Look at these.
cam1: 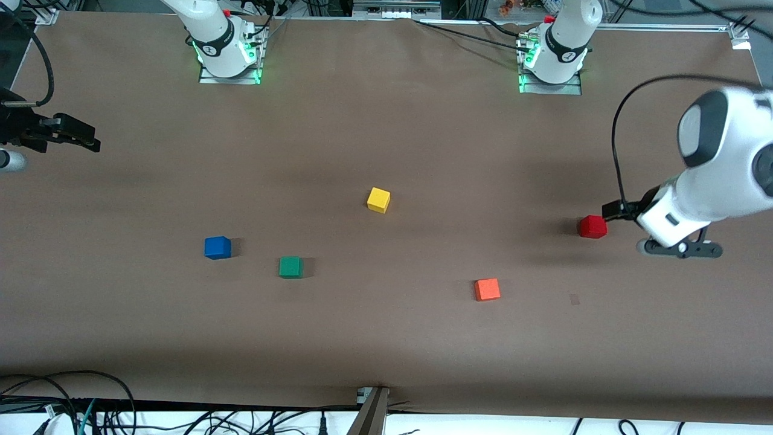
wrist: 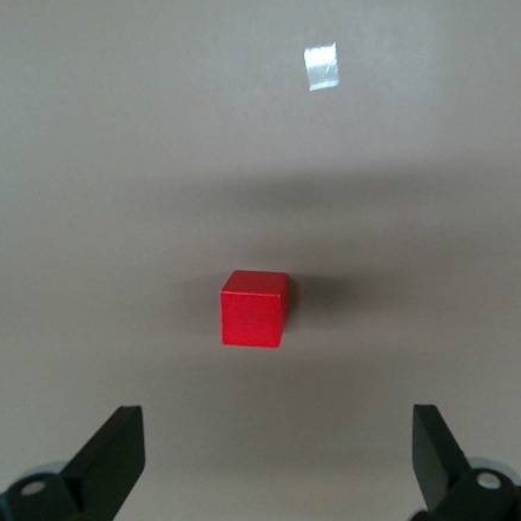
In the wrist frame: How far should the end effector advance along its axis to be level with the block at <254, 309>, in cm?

20.4 cm

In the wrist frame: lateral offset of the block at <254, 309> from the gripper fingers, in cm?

left 3.3 cm

